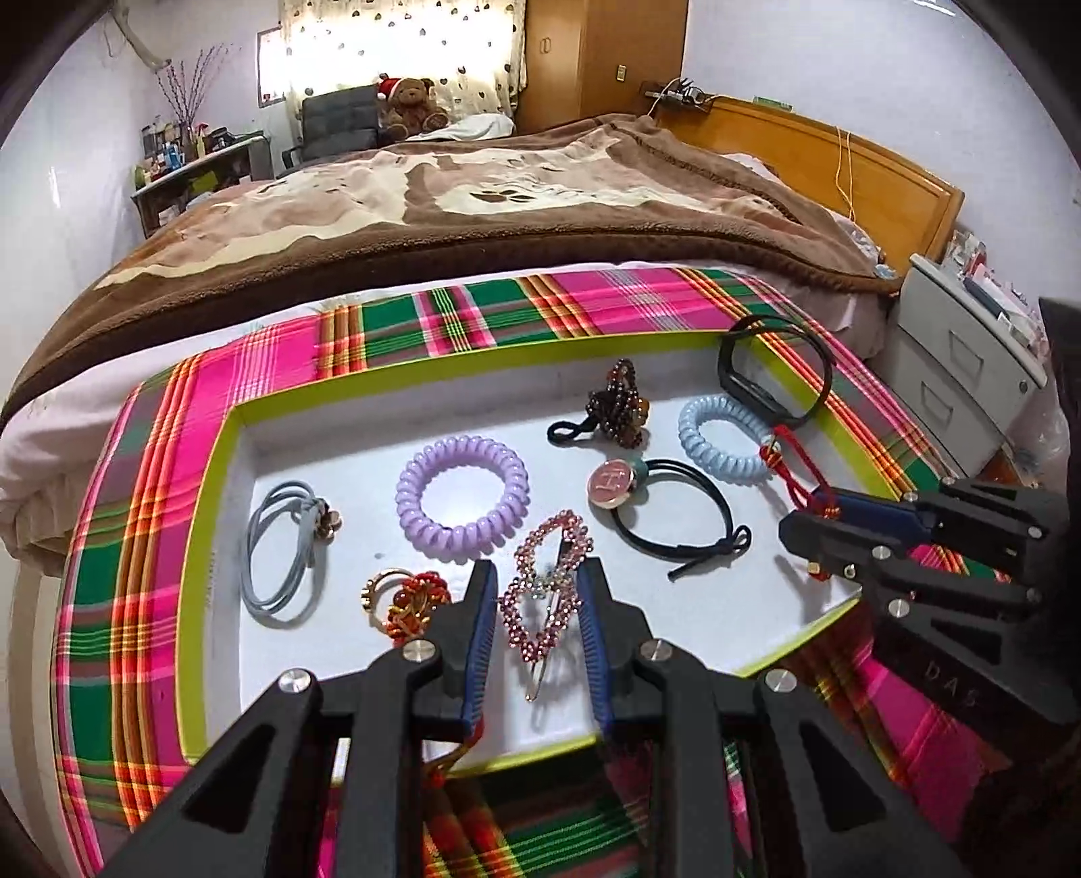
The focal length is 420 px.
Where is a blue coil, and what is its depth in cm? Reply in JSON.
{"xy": [730, 467], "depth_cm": 17.3}
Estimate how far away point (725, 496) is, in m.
0.17
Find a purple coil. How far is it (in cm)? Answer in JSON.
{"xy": [467, 541], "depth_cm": 14.4}
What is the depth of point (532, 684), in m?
0.12
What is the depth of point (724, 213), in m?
0.74
